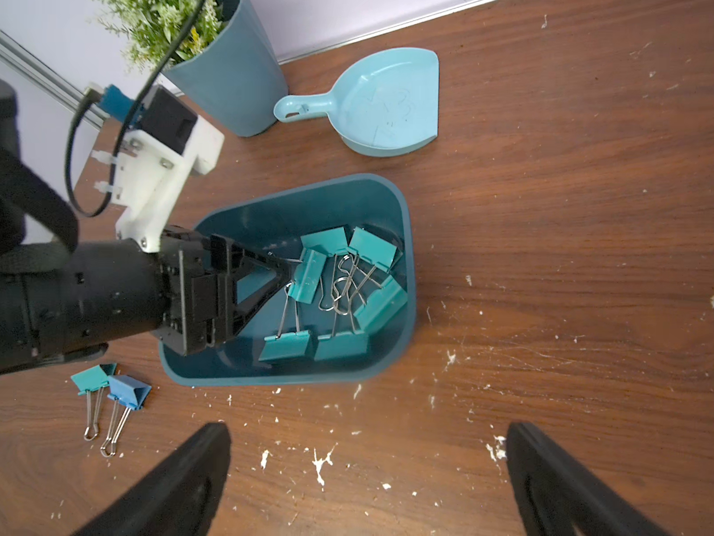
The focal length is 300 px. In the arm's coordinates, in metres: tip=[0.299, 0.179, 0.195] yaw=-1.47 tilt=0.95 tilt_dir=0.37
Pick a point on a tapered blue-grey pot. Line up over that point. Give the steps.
Tapered blue-grey pot: pixel (233, 79)
Spot straight below the gripper: (428, 429)
Offset right in the picture ≈ -0.181 m
Offset up in the picture ≈ 0.352 m
Picture right, in the arm's axes = (cos(yaw), sin(yaw)) = (cos(-1.47), sin(-1.47)) = (0.101, -0.995)
Picture up, in the arm's axes = (-sin(yaw), cos(yaw)) = (0.995, 0.101)
Move = offset right · picture right + offset up · picture up = -0.181 · (0.101, -0.995) + 0.352 · (0.995, 0.101) = (0.332, 0.216) m
Goal = tip + move = (0.299, 0.179) + (0.332, 0.216) = (0.631, 0.395) m
Length of the move = √(0.332² + 0.216²) = 0.396 m
Lined up before moving (within 0.02 m)? 0.396 ≥ 0.02, so no
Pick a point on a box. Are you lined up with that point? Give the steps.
Box: pixel (408, 259)
Spot straight below the gripper: (428, 429)
Offset right in the picture ≈ 0.006 m (measured parallel to the ground, though from here the point appears left of the landing spot)
Offset up in the picture ≈ 0.110 m
Picture right, in the arm's axes = (cos(yaw), sin(yaw)) = (cos(-1.47), sin(-1.47)) = (0.101, -0.995)
Picture up, in the arm's axes = (-sin(yaw), cos(yaw)) = (0.995, 0.101)
Move = offset right · picture right + offset up · picture up = 0.006 · (0.101, -0.995) + 0.110 · (0.995, 0.101) = (0.110, 0.005) m
Goal = tip + move = (0.299, 0.179) + (0.110, 0.005) = (0.409, 0.184) m
Length of the move = √(0.110² + 0.005²) = 0.110 m
Lined up (within 0.02 m)? 0.110 ≥ 0.02, so no
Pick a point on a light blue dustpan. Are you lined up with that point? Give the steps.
Light blue dustpan: pixel (381, 106)
Spot straight below the gripper: (428, 429)
Offset right in the picture ≈ -0.021 m
Offset up in the picture ≈ 0.341 m
Picture right, in the arm's axes = (cos(yaw), sin(yaw)) = (cos(-1.47), sin(-1.47)) = (0.101, -0.995)
Picture up, in the arm's axes = (-sin(yaw), cos(yaw)) = (0.995, 0.101)
Move = offset right · picture right + offset up · picture up = -0.021 · (0.101, -0.995) + 0.341 · (0.995, 0.101) = (0.337, 0.055) m
Goal = tip + move = (0.299, 0.179) + (0.337, 0.055) = (0.636, 0.234) m
Length of the move = √(0.337² + 0.055²) = 0.341 m
Lined up (within 0.02 m)? 0.341 ≥ 0.02, so no
